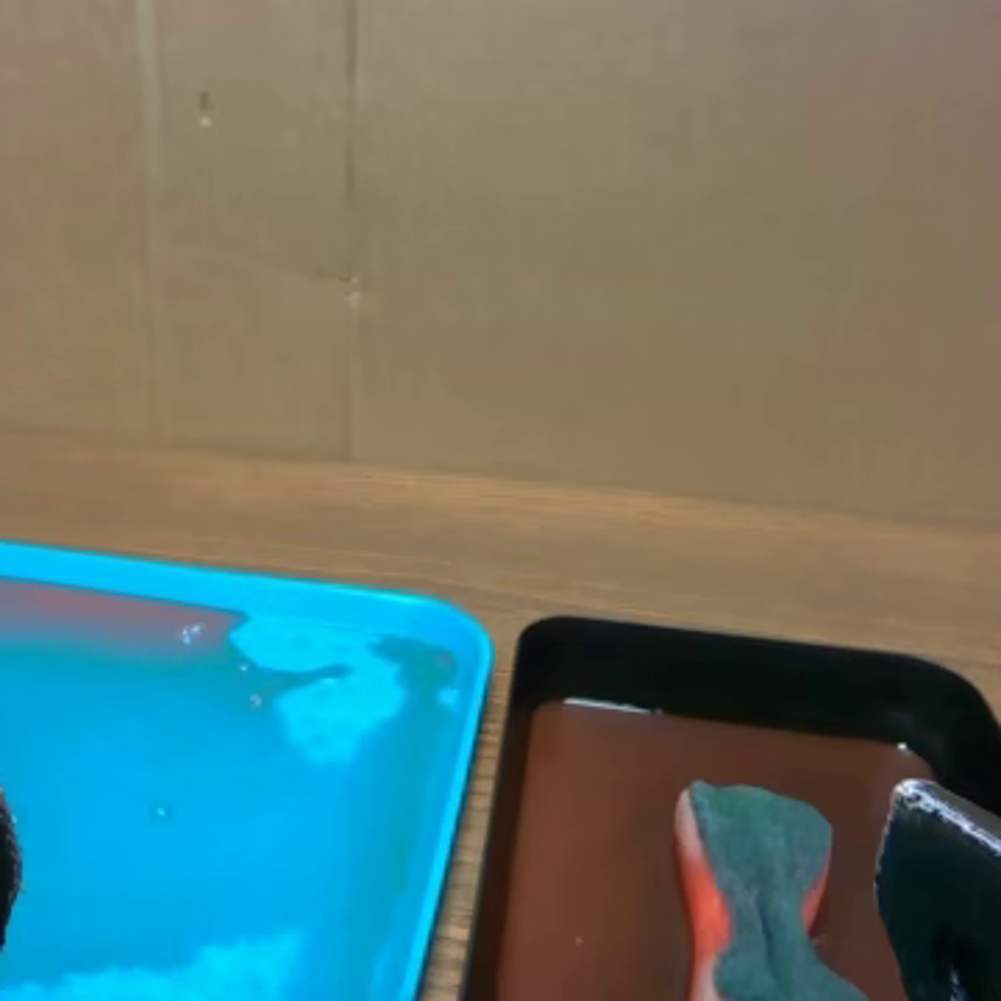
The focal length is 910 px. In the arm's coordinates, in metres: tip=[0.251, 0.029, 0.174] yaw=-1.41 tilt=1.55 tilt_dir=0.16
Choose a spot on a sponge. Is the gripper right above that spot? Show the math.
Sponge: at (749, 835)
Spot straight below the gripper: below the picture
Gap right in the picture ≈ 0.114 m
Gap up in the picture ≈ 0.165 m
Picture right, in the arm's axes = (cos(yaw), sin(yaw)) = (cos(-1.41), sin(-1.41)) = (0.160, -0.987)
Picture up, in the arm's axes = (-sin(yaw), cos(yaw)) = (0.987, 0.160)
Move = gap right * picture right + gap up * picture up = 0.114 * (0.160, -0.987) + 0.165 * (0.987, 0.160) = (0.181, -0.086) m
New position = tip + move = (0.251, 0.029) + (0.181, -0.086) = (0.432, -0.057) m
Length of the move = sqrt(0.181^2 + (-0.086)^2) = 0.200 m
Lined up (within 0.02 m)? 0.200 >= 0.02, so no
